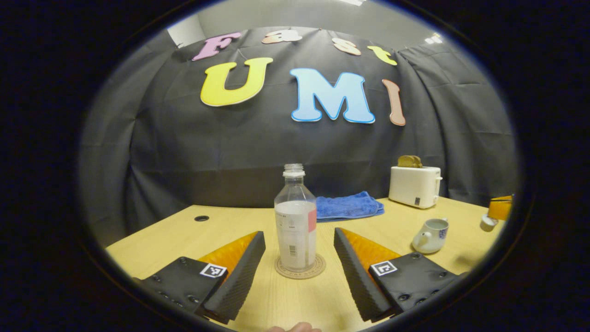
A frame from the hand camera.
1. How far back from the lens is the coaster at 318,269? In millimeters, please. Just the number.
189
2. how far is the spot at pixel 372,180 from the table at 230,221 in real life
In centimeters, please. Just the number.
55.9
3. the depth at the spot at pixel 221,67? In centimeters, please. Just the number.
46.0
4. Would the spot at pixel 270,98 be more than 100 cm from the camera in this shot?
no
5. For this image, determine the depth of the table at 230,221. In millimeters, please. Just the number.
407
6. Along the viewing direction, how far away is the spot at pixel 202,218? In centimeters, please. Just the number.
40.6
